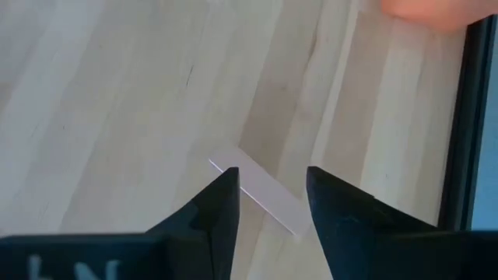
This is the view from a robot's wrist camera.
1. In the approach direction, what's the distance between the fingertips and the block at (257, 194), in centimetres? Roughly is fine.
13
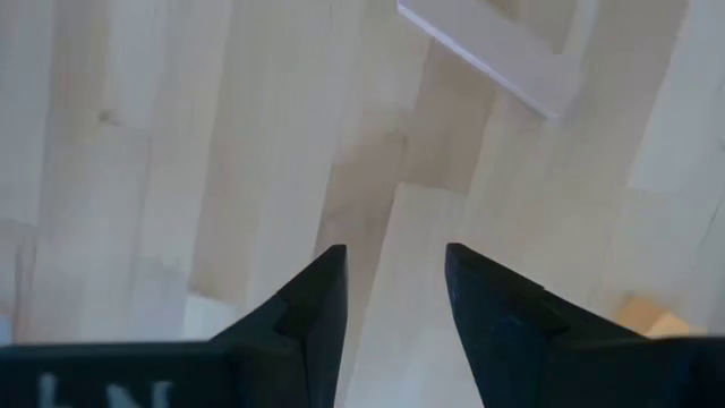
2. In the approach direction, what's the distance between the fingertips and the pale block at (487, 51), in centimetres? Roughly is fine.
16
